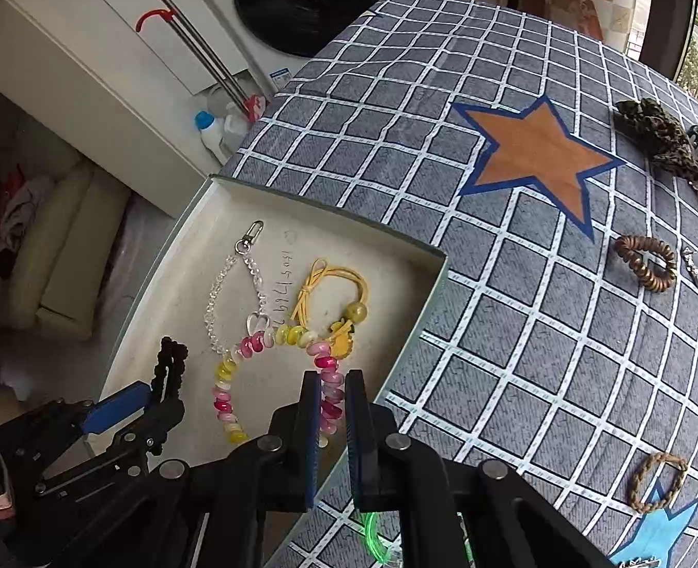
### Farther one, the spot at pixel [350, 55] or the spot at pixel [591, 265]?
The farther one is the spot at pixel [350, 55].

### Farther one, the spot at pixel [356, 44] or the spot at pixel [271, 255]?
The farther one is the spot at pixel [356, 44].

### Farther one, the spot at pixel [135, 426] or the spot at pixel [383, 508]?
The farther one is the spot at pixel [135, 426].

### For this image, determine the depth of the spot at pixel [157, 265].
About 9.4 in from the camera.

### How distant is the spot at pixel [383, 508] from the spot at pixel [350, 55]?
Estimated: 16.5 in.

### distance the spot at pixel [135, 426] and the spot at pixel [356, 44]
That's roughly 17.6 in.

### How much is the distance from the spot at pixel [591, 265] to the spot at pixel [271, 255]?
Somewhere around 9.3 in.

